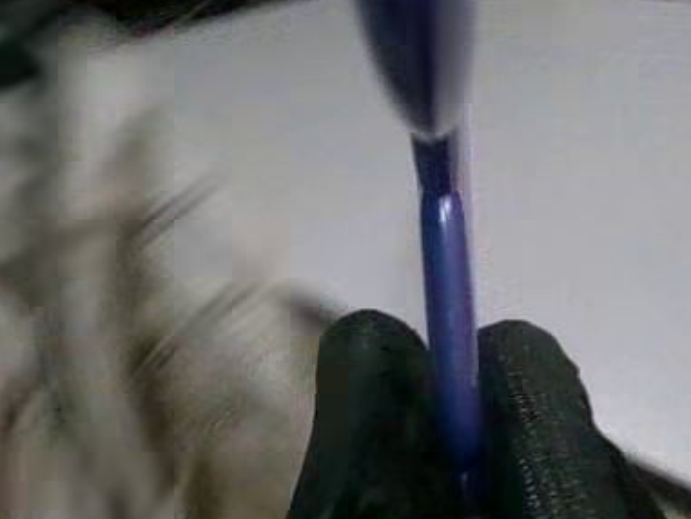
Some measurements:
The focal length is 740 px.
(1) Between the surface at (x=599, y=492) and the surface at (x=539, y=440), how far is it, in mm? Just the number.
Solution: 8
(2) Between the surface at (x=535, y=474) and the surface at (x=398, y=64), how far is it, in mm? Just the number.
Solution: 43
(3) Between the surface at (x=575, y=381) and the surface at (x=312, y=467), how far is it, in mm? Just the number.
Solution: 30
(4) For this image, determine the depth of the surface at (x=575, y=381). Measure in mm. Just the number.
Solution: 77
(5) What's the depth of the surface at (x=398, y=64) in this frame, in mm? Just the number.
Solution: 76
(6) Camera-to-surface at (x=312, y=467) range, in mm? Just the number.
Solution: 69
(7) Guess how far the surface at (x=412, y=436) is from the lens. Measure in mm. Just the number.
Solution: 70
